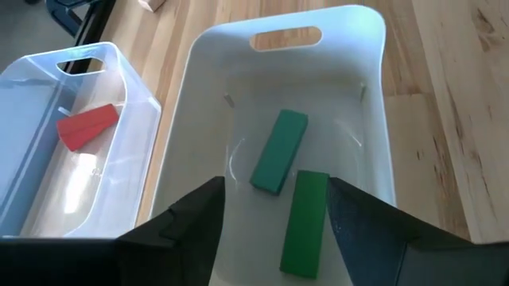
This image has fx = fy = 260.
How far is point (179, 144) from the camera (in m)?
0.18
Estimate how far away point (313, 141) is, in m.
0.23
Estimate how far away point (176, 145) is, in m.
0.18
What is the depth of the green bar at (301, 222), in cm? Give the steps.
Real span ~ 2.5 cm
Edge pixels: (289, 220), (322, 227)
Span in pixels = sqrt((322 - 289)**2 + (227 - 220)**2) = 34 px
Distance = focal length * real span / span in pixels = 260 * 2.5 / 34 = 19.1 cm
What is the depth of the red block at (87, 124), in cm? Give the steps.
Real span ~ 3.2 cm
Edge pixels: (84, 112), (92, 138)
Span in pixels = sqrt((92 - 84)**2 + (138 - 112)**2) = 27 px
Distance = focal length * real span / span in pixels = 260 * 3.2 / 27 = 30.8 cm
